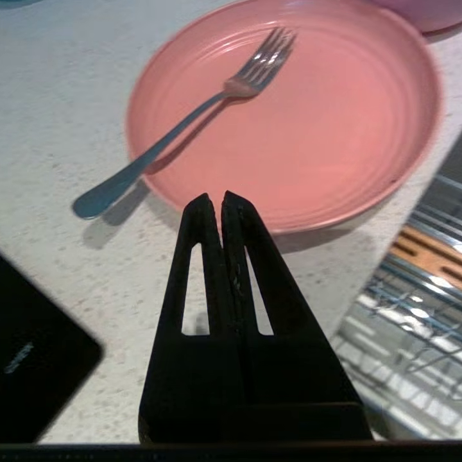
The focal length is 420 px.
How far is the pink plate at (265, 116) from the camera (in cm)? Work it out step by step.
Real size ≈ 20.0 cm
Endpoints: (127, 116), (438, 116)
Size in the image = 438 - 127 = 311 px
Depth = focal length × real size / size in the image = 420 × 20.0 / 311 = 27.0 cm
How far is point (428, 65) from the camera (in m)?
0.254
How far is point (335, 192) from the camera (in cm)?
25.4
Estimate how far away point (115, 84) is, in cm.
34.6
